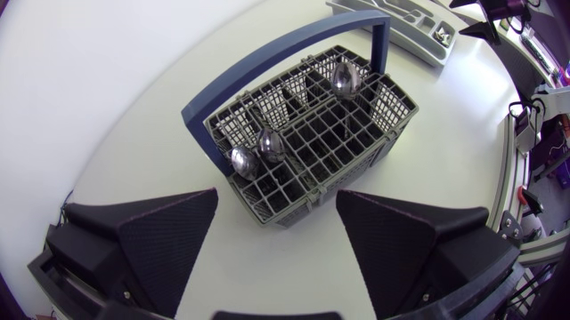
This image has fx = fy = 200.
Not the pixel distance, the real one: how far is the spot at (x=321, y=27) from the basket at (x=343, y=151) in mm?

117 mm.

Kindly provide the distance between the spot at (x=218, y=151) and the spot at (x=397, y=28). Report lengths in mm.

552 mm.

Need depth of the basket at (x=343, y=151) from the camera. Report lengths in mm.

190 mm.

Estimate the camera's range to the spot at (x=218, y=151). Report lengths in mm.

166 mm.

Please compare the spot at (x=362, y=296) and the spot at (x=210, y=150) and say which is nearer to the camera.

The spot at (x=210, y=150).

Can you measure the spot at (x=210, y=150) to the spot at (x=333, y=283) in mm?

239 mm.

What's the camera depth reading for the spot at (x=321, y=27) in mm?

131 mm.

